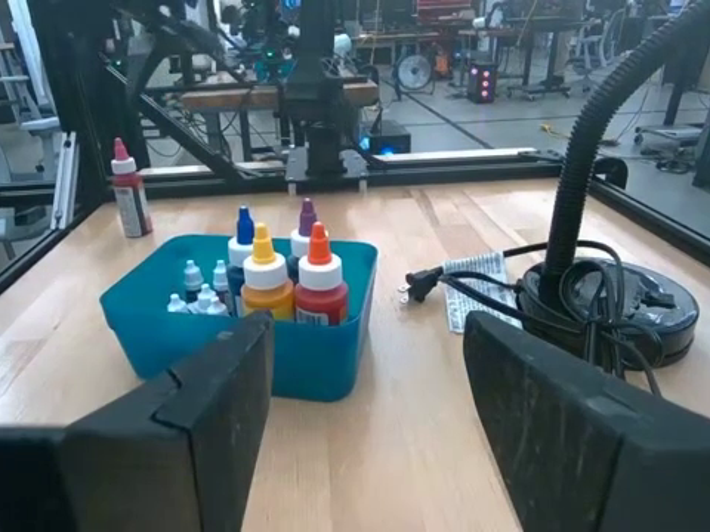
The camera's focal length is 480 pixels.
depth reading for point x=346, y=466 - 27.7 cm
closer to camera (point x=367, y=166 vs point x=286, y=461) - Point x=286, y=461
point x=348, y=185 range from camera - 74.2 cm
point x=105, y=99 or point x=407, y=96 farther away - Point x=407, y=96
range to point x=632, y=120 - 410.9 cm
